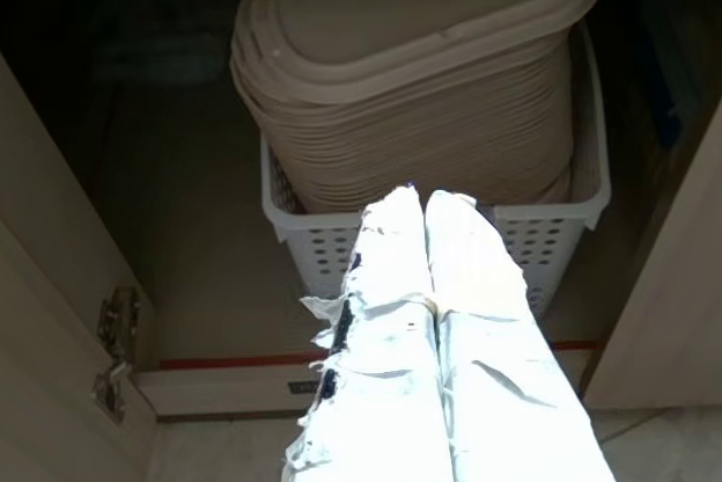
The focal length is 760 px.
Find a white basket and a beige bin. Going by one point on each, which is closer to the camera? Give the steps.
White basket: pixel (540, 229), depth ~ 55.9 cm
Beige bin: pixel (397, 50), depth ~ 46.6 cm
Depths: 46.6 < 55.9
Closer: beige bin
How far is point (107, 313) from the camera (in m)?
0.611
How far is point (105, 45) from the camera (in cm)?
91.4
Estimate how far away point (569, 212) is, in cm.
53.9
